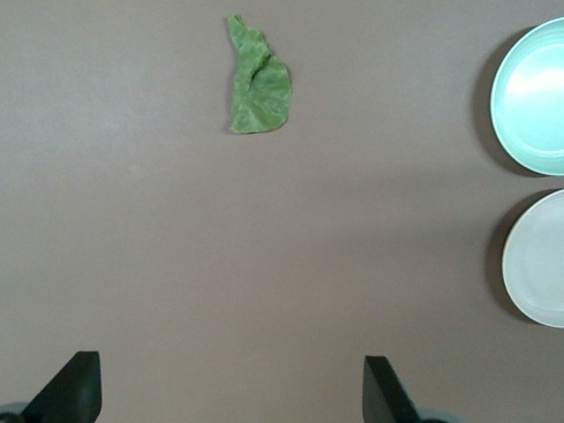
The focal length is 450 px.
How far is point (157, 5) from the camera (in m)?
0.564
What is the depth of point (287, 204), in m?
0.608
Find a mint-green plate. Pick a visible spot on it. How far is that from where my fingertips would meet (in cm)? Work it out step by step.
Where the fingertips would meet: pixel (232, 377), depth ≈ 16.4 cm
Mint-green plate: pixel (558, 95), depth ≈ 58.0 cm
Forward = object depth − fingertip depth = 58.0 − 16.4 = 41.6 cm
Right of the fingertips ≈ 40.0 cm
Down from the fingertips ≈ -21.1 cm
Total distance = √(forward² + right² + down²) = √(41.6² + 40.0² + (-21.1)²) = 61.4 cm
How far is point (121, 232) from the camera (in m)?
0.612
